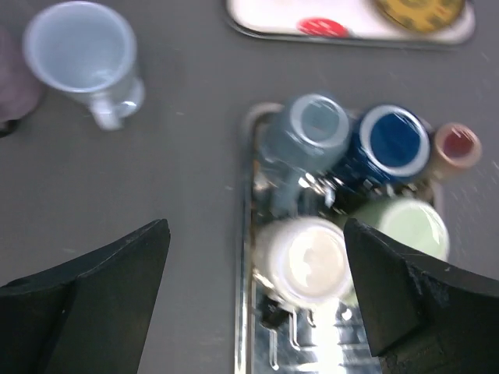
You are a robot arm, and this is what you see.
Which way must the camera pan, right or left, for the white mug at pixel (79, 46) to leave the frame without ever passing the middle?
right
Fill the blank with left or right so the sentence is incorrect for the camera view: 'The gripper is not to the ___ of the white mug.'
right
